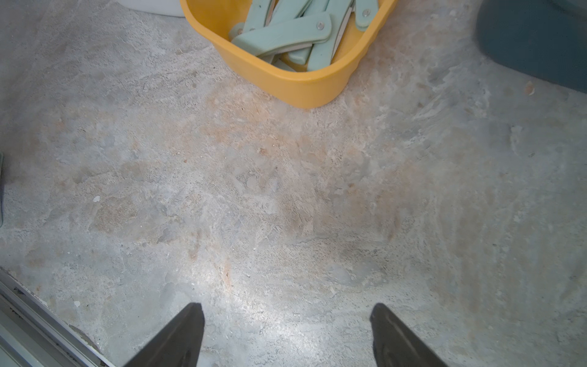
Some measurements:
> In this picture, the yellow box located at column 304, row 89 is left of the gripper or right?
Right
> How far forward of the tool tip is the yellow box, along the tool axis?
11.7 centimeters
> Would the jaws have to travel up or down in the wrist-cam image to be aimed directly at the yellow box?
Up
